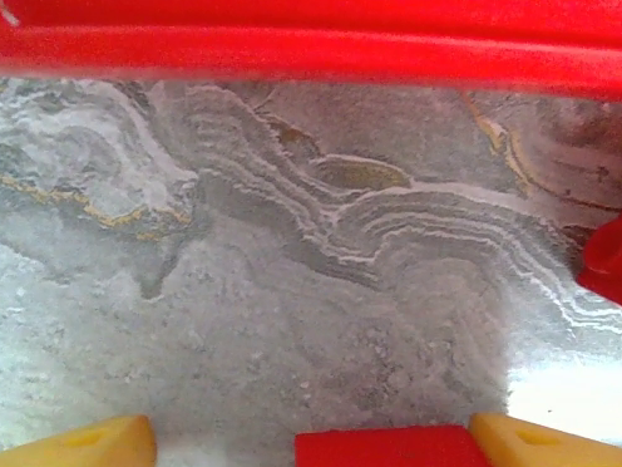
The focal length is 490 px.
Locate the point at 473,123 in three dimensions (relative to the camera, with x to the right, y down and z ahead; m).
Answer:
(0.028, -0.019, 0.085)

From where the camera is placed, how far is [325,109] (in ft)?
0.273

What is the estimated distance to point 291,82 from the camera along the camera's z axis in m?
0.082

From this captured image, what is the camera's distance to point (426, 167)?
8.6 centimetres

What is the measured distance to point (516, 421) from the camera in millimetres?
83

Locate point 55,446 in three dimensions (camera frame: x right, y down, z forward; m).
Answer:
(-0.040, 0.033, 0.074)

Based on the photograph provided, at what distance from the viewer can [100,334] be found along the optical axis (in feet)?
0.286

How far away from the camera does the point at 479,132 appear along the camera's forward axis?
85 millimetres

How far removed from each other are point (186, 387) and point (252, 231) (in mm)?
32

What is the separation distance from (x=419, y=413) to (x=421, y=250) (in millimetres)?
32

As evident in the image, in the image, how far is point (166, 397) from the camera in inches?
3.54

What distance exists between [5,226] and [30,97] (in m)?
0.022

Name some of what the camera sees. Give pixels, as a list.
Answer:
- tray wall [295, 20]

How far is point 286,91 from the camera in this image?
0.269 ft

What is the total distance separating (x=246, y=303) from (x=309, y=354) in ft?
0.050
